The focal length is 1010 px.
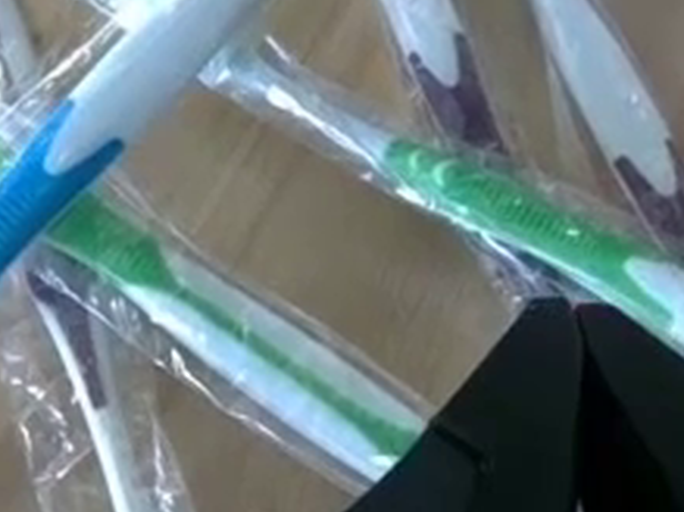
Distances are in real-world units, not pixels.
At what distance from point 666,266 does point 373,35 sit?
0.08 meters

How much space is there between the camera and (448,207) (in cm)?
18.4

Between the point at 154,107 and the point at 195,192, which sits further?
the point at 195,192

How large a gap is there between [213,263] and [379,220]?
3.2cm

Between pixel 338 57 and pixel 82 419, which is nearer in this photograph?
pixel 82 419

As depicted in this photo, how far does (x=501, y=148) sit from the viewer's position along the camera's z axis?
0.20 m

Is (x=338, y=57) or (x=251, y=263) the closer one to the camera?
(x=251, y=263)

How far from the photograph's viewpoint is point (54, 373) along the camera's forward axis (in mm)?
175

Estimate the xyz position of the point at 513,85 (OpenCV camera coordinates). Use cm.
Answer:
(3.6, -3.5, 20.6)

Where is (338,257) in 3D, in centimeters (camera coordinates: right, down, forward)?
(0.0, 0.0, 19.2)

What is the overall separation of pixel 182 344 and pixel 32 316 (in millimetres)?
27

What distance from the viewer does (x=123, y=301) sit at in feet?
0.58

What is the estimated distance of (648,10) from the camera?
8.49 inches

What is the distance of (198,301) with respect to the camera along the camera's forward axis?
176mm

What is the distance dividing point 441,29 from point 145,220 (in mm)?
72

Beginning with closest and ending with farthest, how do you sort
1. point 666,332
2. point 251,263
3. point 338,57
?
point 666,332 → point 251,263 → point 338,57

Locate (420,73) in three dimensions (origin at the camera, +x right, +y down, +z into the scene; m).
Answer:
(0.016, -0.038, 0.206)

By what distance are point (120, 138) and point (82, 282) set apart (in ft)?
0.08

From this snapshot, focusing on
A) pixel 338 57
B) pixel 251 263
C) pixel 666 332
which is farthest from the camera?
pixel 338 57

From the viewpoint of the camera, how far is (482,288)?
0.18 m

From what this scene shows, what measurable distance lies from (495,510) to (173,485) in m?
0.11

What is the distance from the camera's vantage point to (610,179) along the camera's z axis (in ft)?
0.62

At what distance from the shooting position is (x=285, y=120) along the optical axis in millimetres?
192
